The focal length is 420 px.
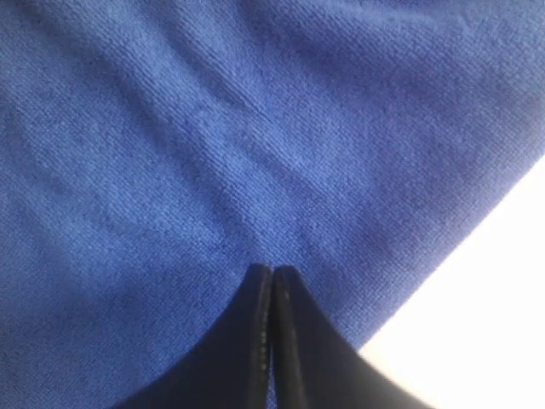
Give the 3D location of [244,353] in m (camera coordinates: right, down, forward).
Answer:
(-0.005, 0.029, 0.074)

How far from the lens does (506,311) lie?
0.150 metres

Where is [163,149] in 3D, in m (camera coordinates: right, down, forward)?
(-0.036, -0.012, 0.138)

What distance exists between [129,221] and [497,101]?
121mm

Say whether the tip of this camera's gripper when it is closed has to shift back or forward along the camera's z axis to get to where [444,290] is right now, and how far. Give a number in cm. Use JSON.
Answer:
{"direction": "forward", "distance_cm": 2.9}

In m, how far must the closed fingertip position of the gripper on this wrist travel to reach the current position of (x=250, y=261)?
0.023

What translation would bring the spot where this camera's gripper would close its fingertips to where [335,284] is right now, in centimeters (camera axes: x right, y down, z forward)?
(2.1, 0.0, 1.7)

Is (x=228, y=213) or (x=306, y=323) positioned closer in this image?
(x=306, y=323)

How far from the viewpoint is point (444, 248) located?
13.5cm

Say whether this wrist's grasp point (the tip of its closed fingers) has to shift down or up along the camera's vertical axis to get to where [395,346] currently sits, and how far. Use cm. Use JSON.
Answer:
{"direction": "down", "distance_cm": 2.5}

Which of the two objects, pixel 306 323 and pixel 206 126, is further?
pixel 206 126

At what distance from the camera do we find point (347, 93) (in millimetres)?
133

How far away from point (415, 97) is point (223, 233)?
7.5cm

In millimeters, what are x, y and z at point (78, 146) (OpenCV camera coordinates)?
(-63, -13, 138)

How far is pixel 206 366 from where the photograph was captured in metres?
0.069

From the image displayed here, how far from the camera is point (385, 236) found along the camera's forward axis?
5.29 inches

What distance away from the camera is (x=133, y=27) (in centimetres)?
13.4

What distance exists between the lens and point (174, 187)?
139mm

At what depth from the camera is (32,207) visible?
0.460 ft

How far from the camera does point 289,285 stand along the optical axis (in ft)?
0.335

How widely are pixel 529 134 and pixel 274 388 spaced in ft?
0.337

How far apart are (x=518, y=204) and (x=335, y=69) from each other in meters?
0.079

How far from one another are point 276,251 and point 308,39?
69 millimetres

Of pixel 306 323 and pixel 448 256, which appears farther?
pixel 448 256
